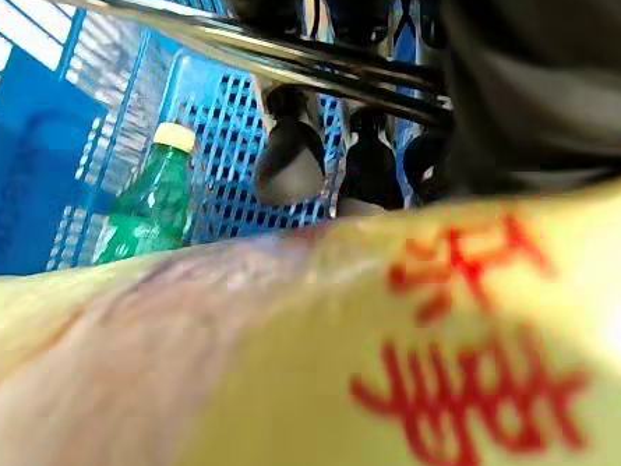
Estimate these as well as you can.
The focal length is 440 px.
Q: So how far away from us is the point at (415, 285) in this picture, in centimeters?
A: 6.0
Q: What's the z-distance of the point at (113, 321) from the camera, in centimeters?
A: 8.2
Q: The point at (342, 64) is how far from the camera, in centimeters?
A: 10.3
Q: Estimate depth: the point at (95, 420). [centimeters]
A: 6.8
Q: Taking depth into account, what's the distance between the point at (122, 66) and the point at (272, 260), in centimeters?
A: 34.6
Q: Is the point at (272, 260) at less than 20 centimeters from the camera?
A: Yes
